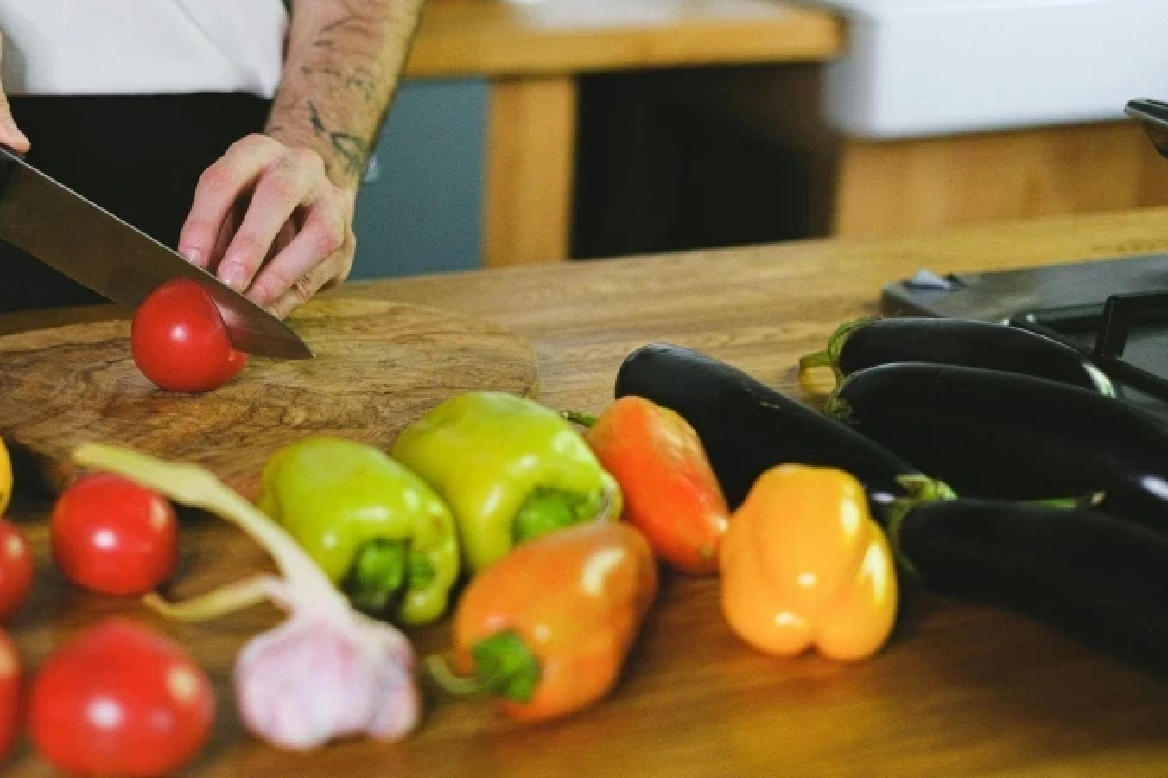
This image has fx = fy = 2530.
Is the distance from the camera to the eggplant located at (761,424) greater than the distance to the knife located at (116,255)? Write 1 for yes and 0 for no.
0
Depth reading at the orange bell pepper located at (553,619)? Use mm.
The distance from the camera to the orange bell pepper located at (553,619) is 979 mm.
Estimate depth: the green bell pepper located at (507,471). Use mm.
The z-distance from the camera to the green bell pepper located at (507,471) is 1062 mm.
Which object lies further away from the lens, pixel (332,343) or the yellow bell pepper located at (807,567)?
As for pixel (332,343) and the yellow bell pepper located at (807,567), the farther away is pixel (332,343).
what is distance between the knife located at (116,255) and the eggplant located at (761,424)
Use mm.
A string stretched from the knife located at (116,255) to the eggplant located at (761,424) would measure 376 mm.
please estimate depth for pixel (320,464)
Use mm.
Pixel (320,464) appears at a camera distance of 1065 mm.
